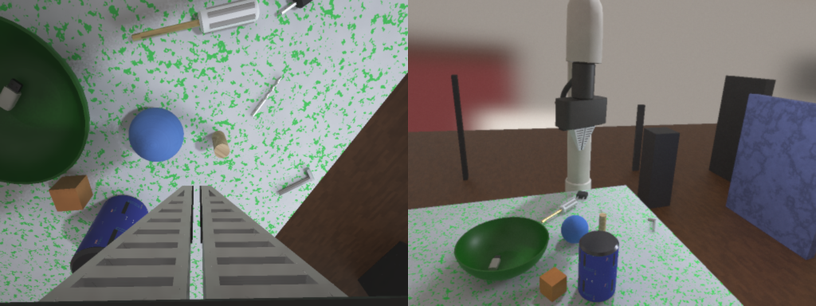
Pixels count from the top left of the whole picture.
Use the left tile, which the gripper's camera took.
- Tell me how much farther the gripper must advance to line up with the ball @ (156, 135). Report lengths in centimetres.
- 15.0cm
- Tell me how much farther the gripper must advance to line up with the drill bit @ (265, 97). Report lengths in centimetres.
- 21.3cm
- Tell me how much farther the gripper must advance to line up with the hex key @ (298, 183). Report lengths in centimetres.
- 20.7cm
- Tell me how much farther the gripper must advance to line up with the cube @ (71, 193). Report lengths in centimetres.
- 17.5cm
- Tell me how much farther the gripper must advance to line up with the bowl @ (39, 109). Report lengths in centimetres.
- 20.9cm
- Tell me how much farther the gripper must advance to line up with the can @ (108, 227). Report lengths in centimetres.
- 13.6cm
